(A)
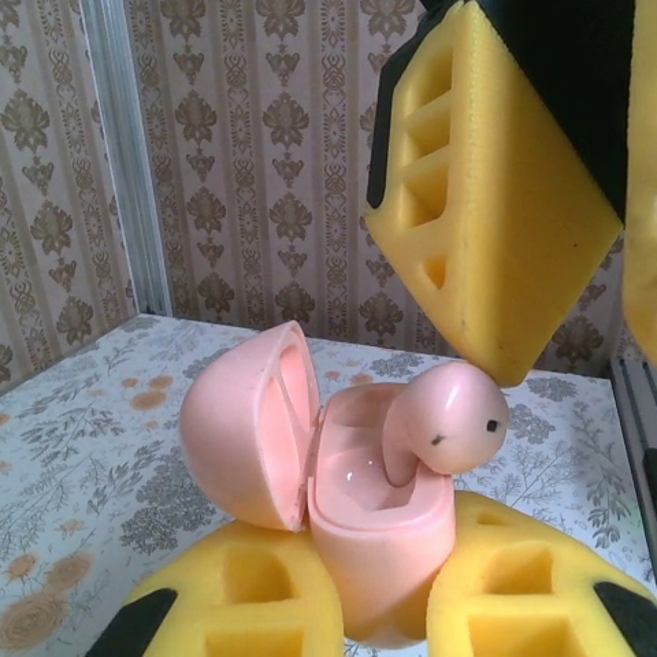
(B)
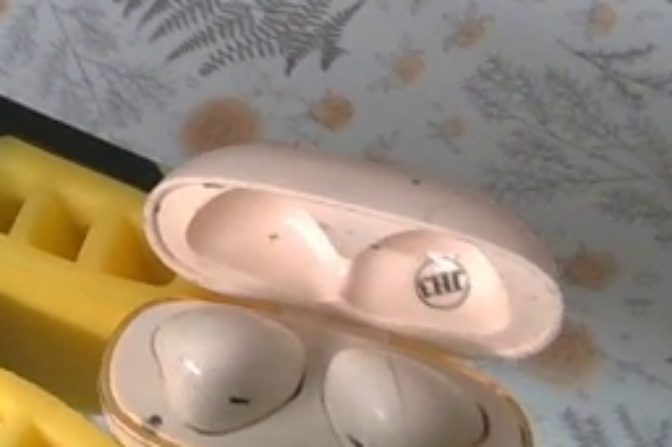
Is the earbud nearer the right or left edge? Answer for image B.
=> Left
